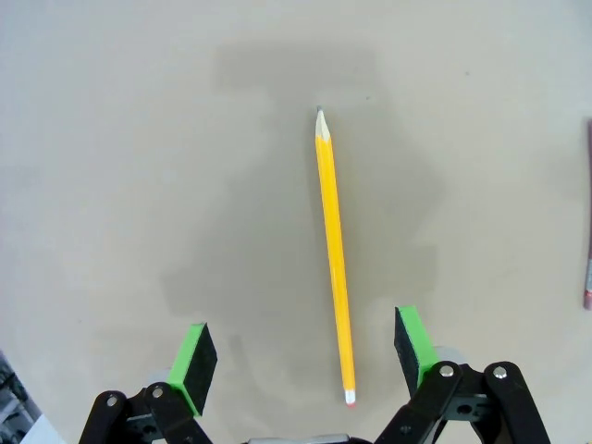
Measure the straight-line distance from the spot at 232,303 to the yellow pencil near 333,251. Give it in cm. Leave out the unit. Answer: 6.7
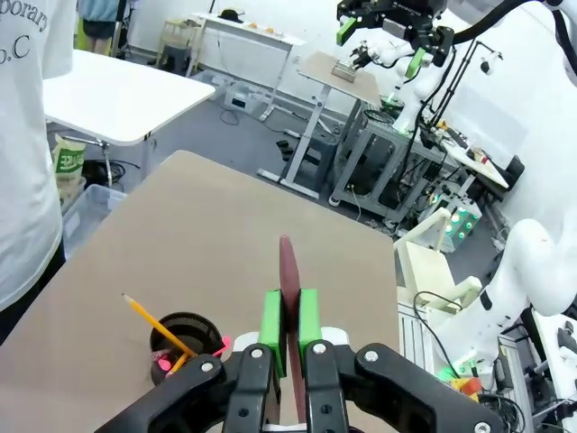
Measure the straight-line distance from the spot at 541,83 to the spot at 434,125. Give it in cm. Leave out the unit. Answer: 276.2
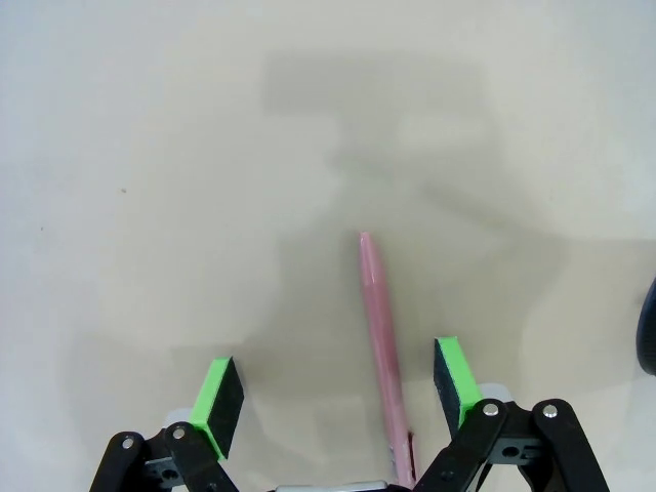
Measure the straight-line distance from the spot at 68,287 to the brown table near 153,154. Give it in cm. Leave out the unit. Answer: 8.3
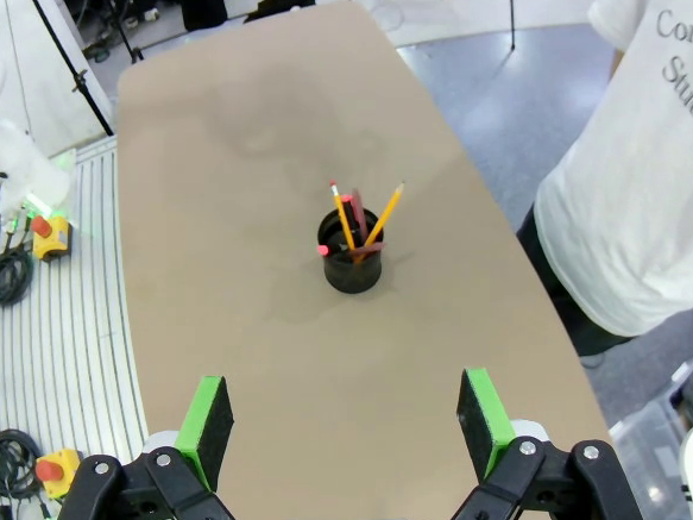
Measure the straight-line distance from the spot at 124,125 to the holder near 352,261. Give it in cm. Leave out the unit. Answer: 58.1
